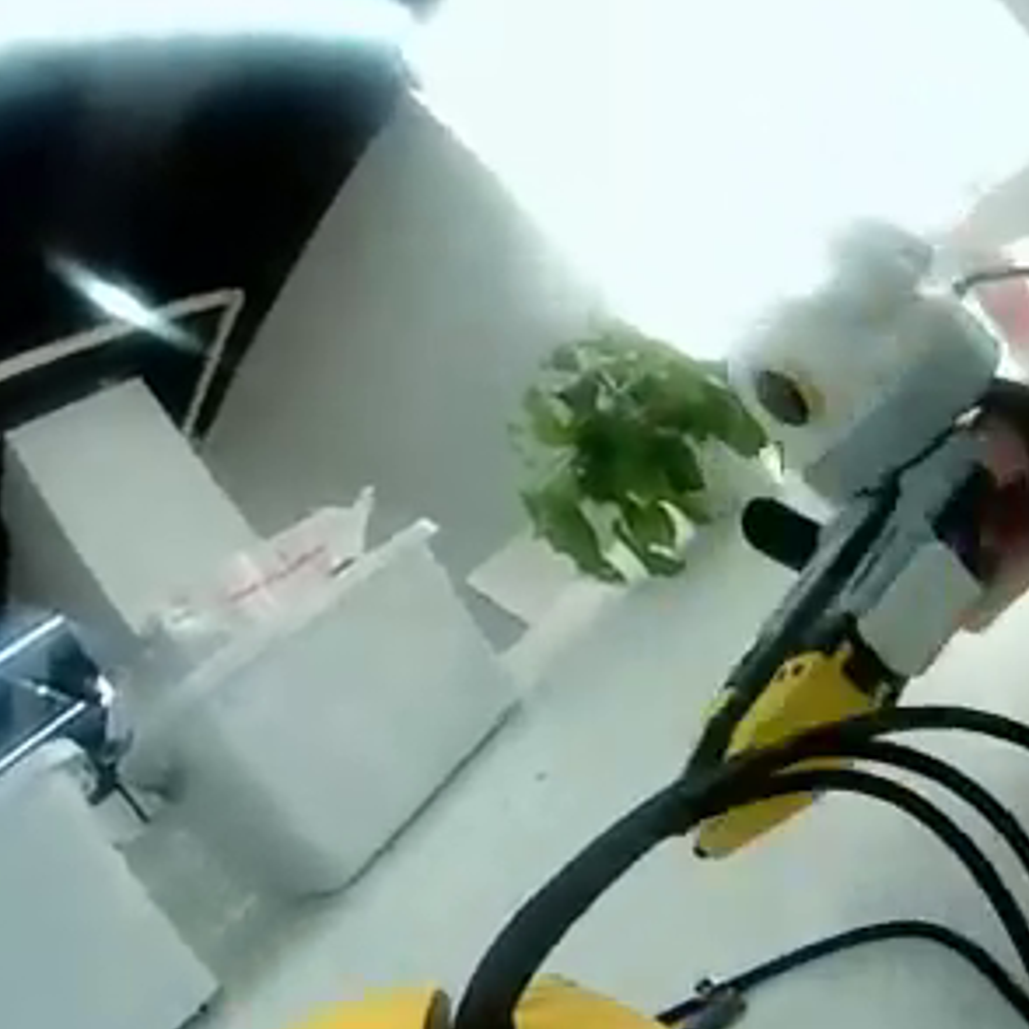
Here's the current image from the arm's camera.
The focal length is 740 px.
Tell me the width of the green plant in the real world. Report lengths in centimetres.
28.3
